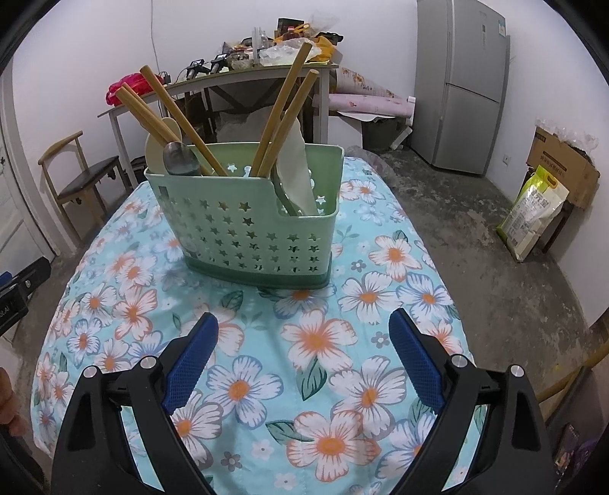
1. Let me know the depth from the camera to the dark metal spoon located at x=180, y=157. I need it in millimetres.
Roughly 157 millimetres from the viewpoint.
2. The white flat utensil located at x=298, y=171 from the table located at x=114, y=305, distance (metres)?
roughly 0.276 metres
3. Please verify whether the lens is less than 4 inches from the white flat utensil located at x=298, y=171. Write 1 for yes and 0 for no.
0
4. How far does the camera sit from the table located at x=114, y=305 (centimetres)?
Roughly 22.4 centimetres.
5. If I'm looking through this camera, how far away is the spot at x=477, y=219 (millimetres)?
About 1193 millimetres.
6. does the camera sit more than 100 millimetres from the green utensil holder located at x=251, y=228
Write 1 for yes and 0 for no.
1
